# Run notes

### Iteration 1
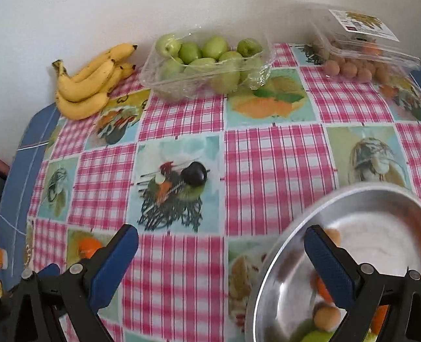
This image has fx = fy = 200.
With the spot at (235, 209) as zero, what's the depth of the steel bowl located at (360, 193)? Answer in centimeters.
-5.8 cm
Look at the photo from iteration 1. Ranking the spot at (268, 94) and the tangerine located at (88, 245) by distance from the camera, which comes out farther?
the spot at (268, 94)

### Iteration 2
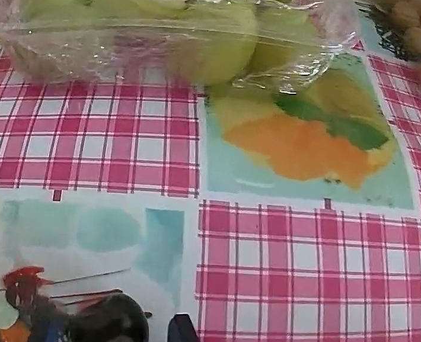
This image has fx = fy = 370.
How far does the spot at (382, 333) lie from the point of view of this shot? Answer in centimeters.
14.5 cm
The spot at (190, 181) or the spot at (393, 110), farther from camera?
the spot at (393, 110)
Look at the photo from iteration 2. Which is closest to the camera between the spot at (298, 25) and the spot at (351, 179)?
the spot at (298, 25)
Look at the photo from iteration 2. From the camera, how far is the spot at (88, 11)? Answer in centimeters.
13.6 cm
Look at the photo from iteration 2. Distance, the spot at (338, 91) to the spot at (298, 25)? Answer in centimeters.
7.2 cm
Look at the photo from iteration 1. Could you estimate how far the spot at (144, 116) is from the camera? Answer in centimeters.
29.3 cm
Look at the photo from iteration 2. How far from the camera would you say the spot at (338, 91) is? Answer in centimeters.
21.0 cm
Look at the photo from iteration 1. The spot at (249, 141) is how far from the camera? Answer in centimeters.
23.1 cm
